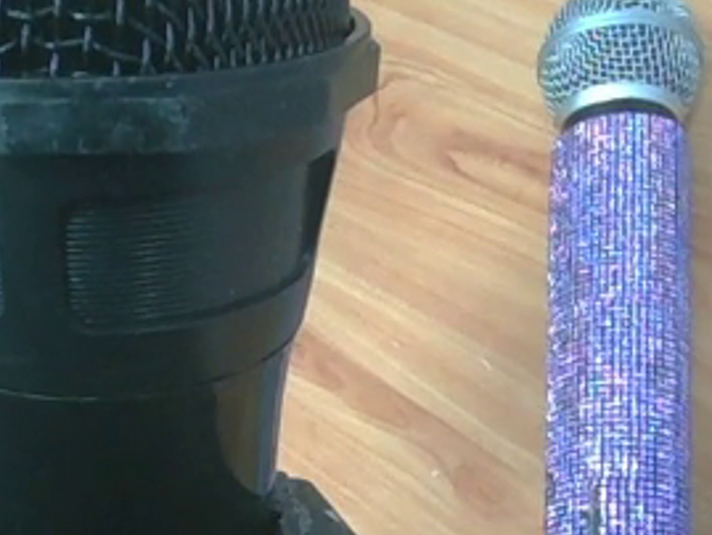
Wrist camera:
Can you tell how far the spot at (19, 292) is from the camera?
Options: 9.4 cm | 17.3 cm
9.4 cm
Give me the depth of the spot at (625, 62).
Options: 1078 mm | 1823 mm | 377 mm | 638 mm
377 mm
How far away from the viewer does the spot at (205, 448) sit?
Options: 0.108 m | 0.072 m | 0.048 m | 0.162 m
0.108 m
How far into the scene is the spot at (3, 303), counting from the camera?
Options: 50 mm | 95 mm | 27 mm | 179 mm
95 mm
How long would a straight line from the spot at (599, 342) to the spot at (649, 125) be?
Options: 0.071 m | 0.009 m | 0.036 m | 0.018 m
0.071 m
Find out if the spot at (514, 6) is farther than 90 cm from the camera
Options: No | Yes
No
